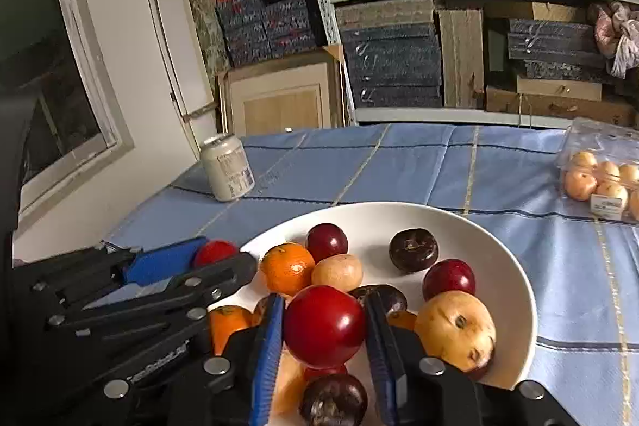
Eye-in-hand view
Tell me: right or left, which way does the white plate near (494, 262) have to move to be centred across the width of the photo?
Left
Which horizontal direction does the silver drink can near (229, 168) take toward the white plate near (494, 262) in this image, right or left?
Right
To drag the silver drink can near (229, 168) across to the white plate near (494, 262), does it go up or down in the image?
Down
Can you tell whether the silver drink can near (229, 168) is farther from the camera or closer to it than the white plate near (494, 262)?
Farther
